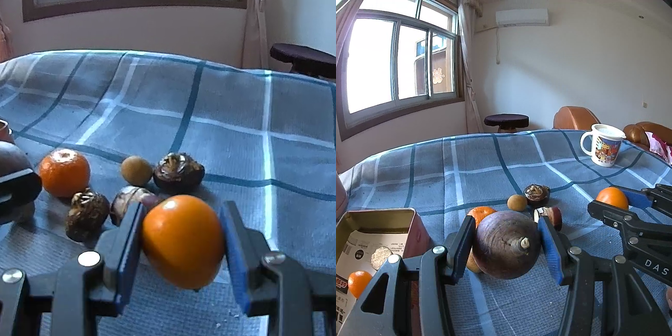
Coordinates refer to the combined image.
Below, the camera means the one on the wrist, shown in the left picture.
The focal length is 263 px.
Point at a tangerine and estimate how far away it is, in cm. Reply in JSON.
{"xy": [64, 172], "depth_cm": 20.5}
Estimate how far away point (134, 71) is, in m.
0.393
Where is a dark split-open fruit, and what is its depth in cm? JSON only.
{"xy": [179, 173], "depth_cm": 22.2}
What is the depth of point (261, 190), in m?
0.231
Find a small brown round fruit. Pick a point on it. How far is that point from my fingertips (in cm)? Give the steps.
Where the fingertips would meet: at (182, 214), depth ≈ 12.9 cm
Small brown round fruit: at (136, 171), depth ≈ 23.1 cm
Ahead = object depth - fingertip depth = 23.1 - 12.9 = 10.2 cm
Right of the fingertips ≈ -4.0 cm
Down from the fingertips ≈ -1.0 cm
Straight-line distance = √(ahead² + right² + down²) = √(10.2² + (-4.0)² + (-1.0)²) = 11.0 cm
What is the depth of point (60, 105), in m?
0.369
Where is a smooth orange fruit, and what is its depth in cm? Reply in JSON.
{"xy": [182, 241], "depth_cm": 9.3}
